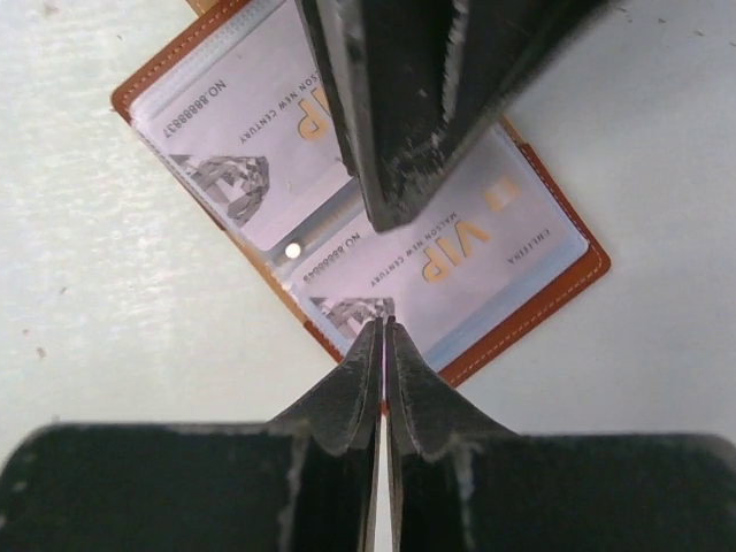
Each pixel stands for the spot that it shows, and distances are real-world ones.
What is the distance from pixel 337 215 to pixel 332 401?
9.8cm

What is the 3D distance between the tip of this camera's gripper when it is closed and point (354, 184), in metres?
0.06

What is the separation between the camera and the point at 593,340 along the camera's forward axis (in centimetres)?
19.3

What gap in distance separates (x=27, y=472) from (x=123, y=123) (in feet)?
0.55

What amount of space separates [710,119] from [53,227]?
0.24 metres

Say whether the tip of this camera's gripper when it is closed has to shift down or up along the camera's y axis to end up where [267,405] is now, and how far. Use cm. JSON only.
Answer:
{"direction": "down", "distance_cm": 3.3}

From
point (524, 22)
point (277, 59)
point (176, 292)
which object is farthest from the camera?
point (176, 292)

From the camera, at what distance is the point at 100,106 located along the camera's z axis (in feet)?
0.56

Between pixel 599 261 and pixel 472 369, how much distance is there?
63mm

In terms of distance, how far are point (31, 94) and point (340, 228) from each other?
0.373 ft

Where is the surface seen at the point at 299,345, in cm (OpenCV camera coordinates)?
(-2.6, 2.6, 18.9)

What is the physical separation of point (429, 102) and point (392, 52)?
0.02 metres

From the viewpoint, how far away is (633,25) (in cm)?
17.5

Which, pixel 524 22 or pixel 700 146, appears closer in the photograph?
pixel 524 22

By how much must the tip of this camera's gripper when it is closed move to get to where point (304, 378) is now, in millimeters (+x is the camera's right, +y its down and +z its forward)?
(-29, 22, 41)

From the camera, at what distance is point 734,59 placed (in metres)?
0.18

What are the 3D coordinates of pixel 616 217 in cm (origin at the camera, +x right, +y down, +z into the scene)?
(9.6, -2.2, 18.6)

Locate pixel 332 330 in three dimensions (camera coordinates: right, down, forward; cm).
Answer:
(-1.2, 2.0, 17.9)

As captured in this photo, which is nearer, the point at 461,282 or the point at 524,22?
the point at 524,22

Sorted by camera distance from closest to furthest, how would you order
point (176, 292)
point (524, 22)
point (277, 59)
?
point (524, 22) → point (277, 59) → point (176, 292)

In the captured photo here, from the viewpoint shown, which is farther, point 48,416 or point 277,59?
point 48,416

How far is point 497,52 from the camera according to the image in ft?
0.36

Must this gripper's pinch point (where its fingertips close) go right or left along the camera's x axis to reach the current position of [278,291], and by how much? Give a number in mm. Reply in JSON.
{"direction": "left", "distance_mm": 38}

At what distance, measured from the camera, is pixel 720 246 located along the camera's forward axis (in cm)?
18.9

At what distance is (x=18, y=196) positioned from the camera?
0.18m

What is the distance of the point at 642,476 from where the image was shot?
0.03 metres

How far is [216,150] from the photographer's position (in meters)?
0.17
